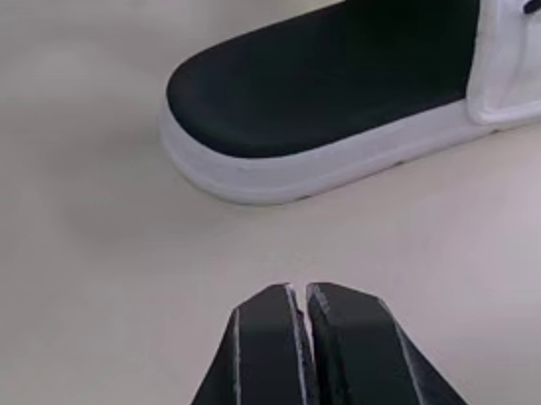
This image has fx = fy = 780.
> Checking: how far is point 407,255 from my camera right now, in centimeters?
Point 407,255 sits about 26.4 cm away.
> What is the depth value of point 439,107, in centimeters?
Maybe 28.9 cm.
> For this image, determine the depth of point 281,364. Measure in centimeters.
Maybe 7.3 cm.
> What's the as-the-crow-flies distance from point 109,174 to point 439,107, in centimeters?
About 12.6 cm.
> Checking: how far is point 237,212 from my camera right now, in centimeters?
Estimated at 28.1 cm.
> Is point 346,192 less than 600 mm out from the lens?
Yes.
